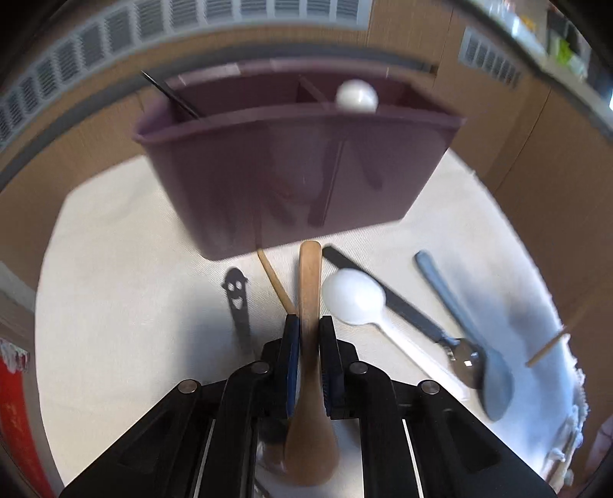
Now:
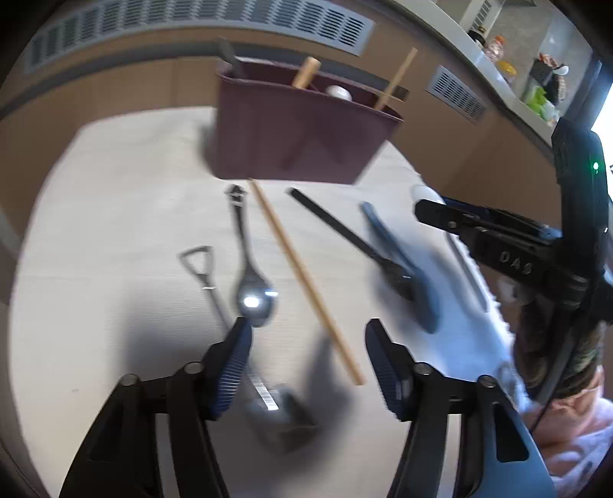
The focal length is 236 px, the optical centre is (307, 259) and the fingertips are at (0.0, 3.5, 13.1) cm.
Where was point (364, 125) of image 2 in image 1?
[412, 141]
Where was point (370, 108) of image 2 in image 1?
[417, 117]
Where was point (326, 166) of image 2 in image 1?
[363, 203]
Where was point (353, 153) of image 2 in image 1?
[400, 179]
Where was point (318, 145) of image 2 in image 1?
[345, 179]
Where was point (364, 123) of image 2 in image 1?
[411, 138]
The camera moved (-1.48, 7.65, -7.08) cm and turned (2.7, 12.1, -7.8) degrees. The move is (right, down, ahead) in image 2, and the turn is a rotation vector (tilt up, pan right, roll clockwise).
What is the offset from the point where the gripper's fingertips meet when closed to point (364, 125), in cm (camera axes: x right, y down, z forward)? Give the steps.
In image 1: (412, 141)
Lens distortion: too large to triangulate
Depth ~ 19.2 cm
Right of the camera ~ 5.3 cm
Down from the camera ~ -12.6 cm
From the fingertips = (right, down, depth) - fingertips = (5.3, -12.6, 19.2) - (0.0, 3.5, 13.1) = (5.3, -16.1, 6.1) cm
Between the fingers? no
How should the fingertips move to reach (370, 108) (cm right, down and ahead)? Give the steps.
In image 1: (417, 117)
Lens distortion: too large to triangulate
Depth ~ 17.3 cm
Right of the camera ~ 5.6 cm
Down from the camera ~ -13.3 cm
From the fingertips = (right, down, depth) - fingertips = (5.6, -13.3, 17.3) - (0.0, 3.5, 13.1) = (5.6, -16.8, 4.2) cm
Between the fingers? no
